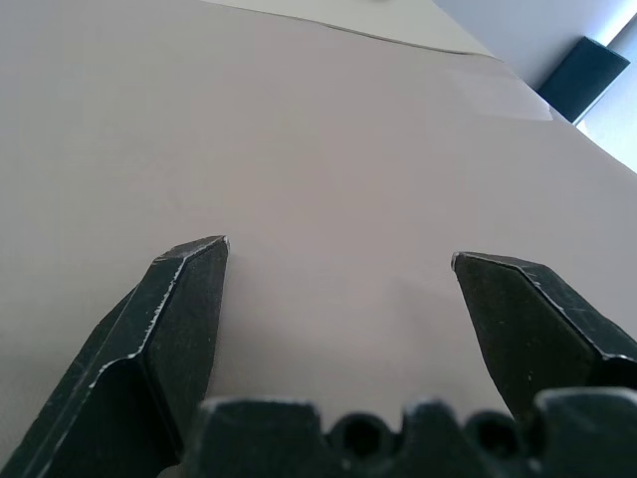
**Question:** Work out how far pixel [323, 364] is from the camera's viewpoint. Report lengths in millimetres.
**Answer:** Looks like 103 mm.

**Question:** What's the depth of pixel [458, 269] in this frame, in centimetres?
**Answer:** 10.1 cm from the camera.

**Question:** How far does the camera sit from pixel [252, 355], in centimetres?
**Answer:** About 9.8 cm from the camera.

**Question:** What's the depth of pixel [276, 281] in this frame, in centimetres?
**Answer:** Approximately 11.6 cm.

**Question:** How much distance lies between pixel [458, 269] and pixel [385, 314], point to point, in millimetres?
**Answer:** Close to 28 mm.

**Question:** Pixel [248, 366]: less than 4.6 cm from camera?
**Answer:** Nope

